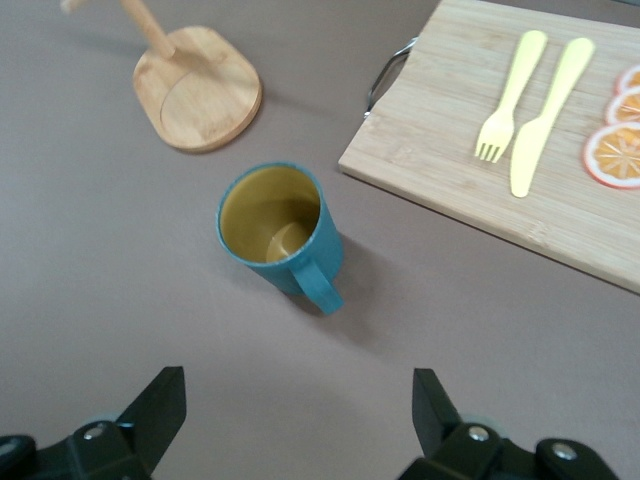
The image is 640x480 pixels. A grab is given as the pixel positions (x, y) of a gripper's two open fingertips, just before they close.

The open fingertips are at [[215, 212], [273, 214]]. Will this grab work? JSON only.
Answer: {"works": true}

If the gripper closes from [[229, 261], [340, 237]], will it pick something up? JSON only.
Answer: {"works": true}

